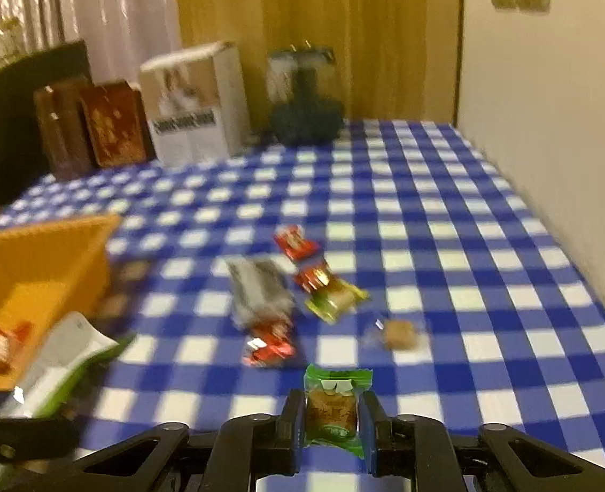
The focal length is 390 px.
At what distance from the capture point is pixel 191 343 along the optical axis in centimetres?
30.6

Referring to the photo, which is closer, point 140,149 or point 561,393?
point 561,393

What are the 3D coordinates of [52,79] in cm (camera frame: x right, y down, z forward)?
(-64.0, -44.9, 82.0)

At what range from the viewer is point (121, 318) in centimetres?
34.2

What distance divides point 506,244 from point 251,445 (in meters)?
0.378

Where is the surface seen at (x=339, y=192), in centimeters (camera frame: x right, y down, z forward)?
(4.5, -6.8, 50.2)

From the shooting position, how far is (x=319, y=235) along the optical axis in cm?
42.3

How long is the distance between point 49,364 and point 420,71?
726 millimetres

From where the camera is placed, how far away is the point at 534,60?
15.50 inches

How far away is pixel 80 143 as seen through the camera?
0.666 m

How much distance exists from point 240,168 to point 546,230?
43.3 centimetres

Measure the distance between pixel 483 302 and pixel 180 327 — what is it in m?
0.257

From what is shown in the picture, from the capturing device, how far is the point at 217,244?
1.412ft

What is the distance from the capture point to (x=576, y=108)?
32.2 cm

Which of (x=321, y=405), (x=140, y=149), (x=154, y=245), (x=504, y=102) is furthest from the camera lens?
(x=140, y=149)

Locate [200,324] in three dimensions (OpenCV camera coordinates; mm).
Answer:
(-86, 64, 324)

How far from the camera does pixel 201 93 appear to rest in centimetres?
57.8

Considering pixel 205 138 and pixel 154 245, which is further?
pixel 205 138

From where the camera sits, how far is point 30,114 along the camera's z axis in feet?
2.572

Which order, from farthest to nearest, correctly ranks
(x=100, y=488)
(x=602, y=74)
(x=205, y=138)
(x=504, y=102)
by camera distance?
(x=205, y=138), (x=504, y=102), (x=602, y=74), (x=100, y=488)

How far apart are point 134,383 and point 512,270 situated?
344 mm

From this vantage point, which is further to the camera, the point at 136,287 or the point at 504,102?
the point at 504,102

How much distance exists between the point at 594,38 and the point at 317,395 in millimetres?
393
